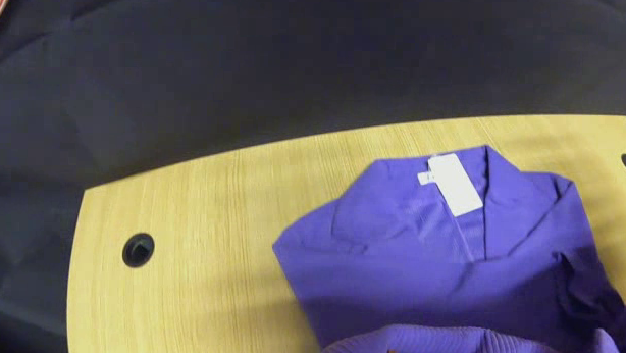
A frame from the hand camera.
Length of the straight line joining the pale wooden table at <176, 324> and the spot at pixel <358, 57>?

0.401m

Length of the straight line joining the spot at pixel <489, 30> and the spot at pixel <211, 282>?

0.463m

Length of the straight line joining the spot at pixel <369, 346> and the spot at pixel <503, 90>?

0.440m

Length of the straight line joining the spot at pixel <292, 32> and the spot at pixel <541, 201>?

0.400m

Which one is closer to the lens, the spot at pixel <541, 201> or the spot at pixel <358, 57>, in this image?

The spot at pixel <358, 57>

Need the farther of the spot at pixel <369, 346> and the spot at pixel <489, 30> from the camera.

The spot at pixel <489, 30>

